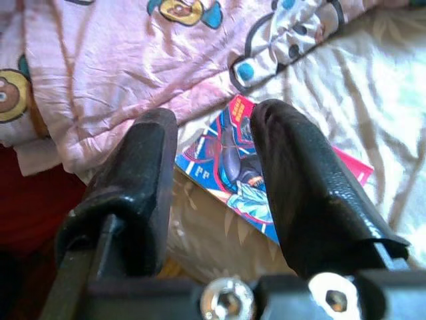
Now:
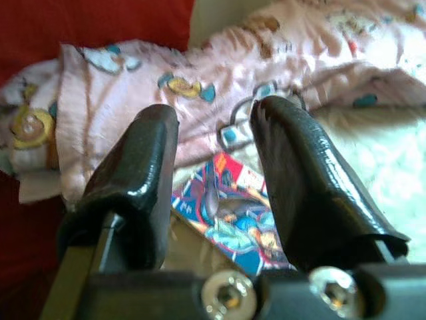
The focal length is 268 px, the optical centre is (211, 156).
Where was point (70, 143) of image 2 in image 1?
[55, 108]
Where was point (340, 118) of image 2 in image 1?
[389, 27]
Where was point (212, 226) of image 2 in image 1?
[235, 193]
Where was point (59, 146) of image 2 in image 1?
[43, 113]
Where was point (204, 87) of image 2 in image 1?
[206, 7]
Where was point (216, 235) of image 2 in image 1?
[241, 203]
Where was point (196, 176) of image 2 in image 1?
[209, 130]
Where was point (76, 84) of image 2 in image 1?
[43, 27]
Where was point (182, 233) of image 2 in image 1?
[201, 200]
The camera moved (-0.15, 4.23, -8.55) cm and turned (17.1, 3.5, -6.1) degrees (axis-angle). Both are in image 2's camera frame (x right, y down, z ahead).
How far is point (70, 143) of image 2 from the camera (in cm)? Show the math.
Same point in image 1: (55, 108)
Lens distortion: small
Corrected for the turn = (55, 108) rotated by (-17.1, -3.5, 6.1) degrees = (37, 171)
Shift in x = 37 − 70 = -33 px
Pixels from centre = 37 − 211 = -174 px
Depth = (focal length × move right − pixels from centre × move ahead) ÷ shift = (268 × (-0.15) − (-174) × (-8.55)) ÷ (-33) = (-40.2 − 1487.7) ÷ (-33) = -1527.9 ÷ (-33) = 46.3 cm
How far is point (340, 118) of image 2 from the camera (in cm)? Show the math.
Same point in image 1: (389, 27)
Lens distortion: small
Corrected for the turn = (389, 27) rotated by (-17.1, -3.5, 6.1) degrees = (361, 134)
Shift in x = 361 − 340 = 21 px
Pixels from centre = 361 − 211 = 150 px
Depth = (focal length × move right − pixels from centre × move ahead) ÷ shift = (268 × (-0.15) − 150 × (-8.55)) ÷ 21 = (-40.2 − (-1282.5)) ÷ 21 = 1242.3 ÷ 21 = 59.2 cm
